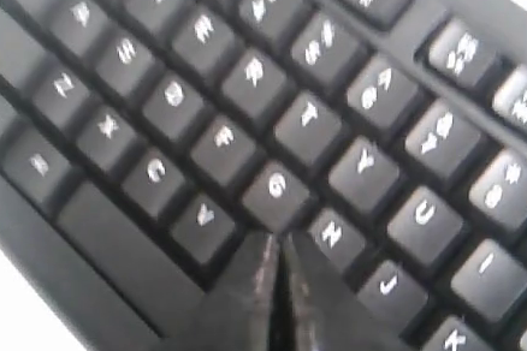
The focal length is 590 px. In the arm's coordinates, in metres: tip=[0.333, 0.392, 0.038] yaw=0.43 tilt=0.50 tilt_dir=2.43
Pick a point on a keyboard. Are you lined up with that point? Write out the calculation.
Keyboard: at (170, 65)
Where the gripper would land: (305, 283)
Gap right in the image ~ -0.039 m
Gap up in the image ~ 0.059 m
Image right, in the arm's axes = (cos(yaw), sin(yaw)) = (cos(0.43), sin(0.43)) = (0.909, 0.417)
Image up, in the arm's axes = (-sin(yaw), cos(yaw)) = (-0.417, 0.909)
Move = gap right * image right + gap up * image up = -0.039 * (0.909, 0.417) + 0.059 * (-0.417, 0.909) = (-0.060, 0.037) m
Target = tip + move = (0.333, 0.392) + (-0.060, 0.037) = (0.273, 0.429) m
Distance to move = sqrt((-0.060)**2 + 0.037**2) = 0.070 m
Lined up (within 0.02 m)? 0.070 >= 0.02, so no
